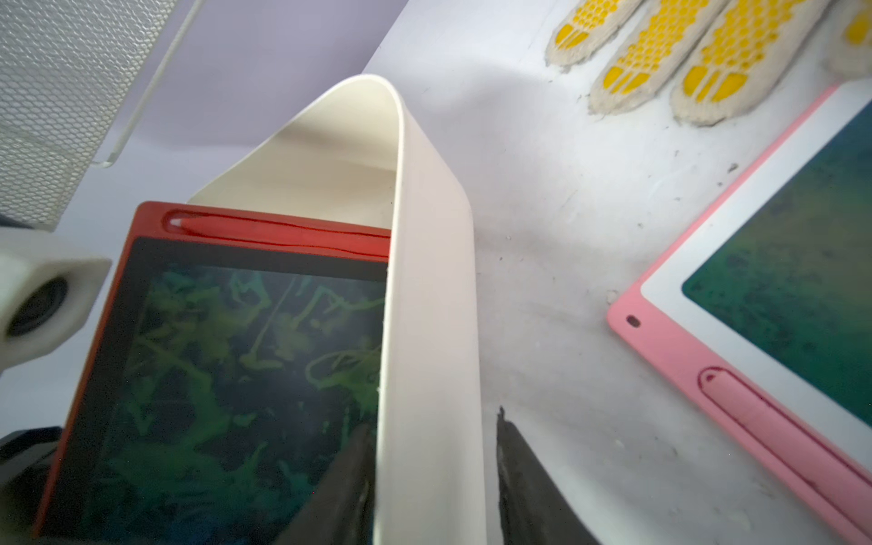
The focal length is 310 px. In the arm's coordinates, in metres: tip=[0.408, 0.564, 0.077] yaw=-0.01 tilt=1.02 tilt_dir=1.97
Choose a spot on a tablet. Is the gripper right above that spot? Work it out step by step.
Tablet: at (746, 314)
Spot straight below the gripper: (432, 441)
Gap right in the picture ≈ 0.093 m
Gap up in the picture ≈ 0.035 m
Picture right, in the arm's axes = (cos(yaw), sin(yaw)) = (cos(-0.01), sin(-0.01)) = (1.000, -0.010)
Picture up, in the arm's axes = (-sin(yaw), cos(yaw)) = (0.010, 1.000)
Move = gap right × picture right + gap up × picture up = 0.093 × (1.000, -0.010) + 0.035 × (0.010, 1.000) = (0.093, 0.034) m
New position = tip + move = (0.408, 0.564) + (0.093, 0.034) = (0.501, 0.598) m
Length of the move = √(0.093² + 0.034²) = 0.099 m
Lined up (within 0.02 m)? 0.099 ≥ 0.02, so no
